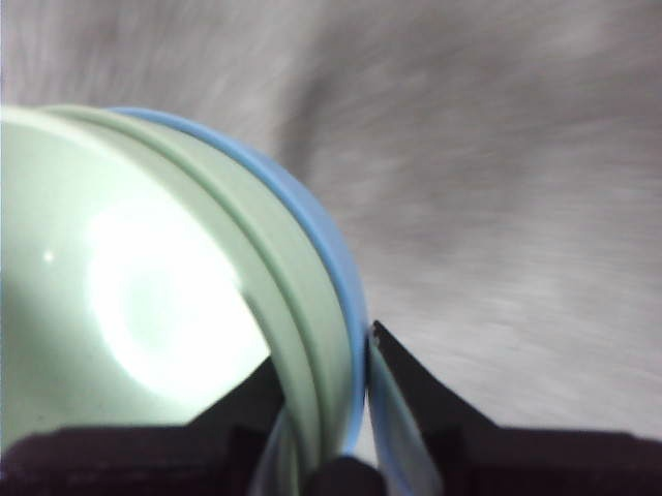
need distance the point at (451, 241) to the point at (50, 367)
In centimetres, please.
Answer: 17.4 centimetres
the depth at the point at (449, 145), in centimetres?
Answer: 22.6 centimetres
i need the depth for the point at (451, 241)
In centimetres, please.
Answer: 23.0 centimetres
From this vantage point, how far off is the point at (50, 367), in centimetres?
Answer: 15.5 centimetres
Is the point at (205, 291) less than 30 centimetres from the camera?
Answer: Yes
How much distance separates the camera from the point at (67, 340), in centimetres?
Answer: 15.7 centimetres
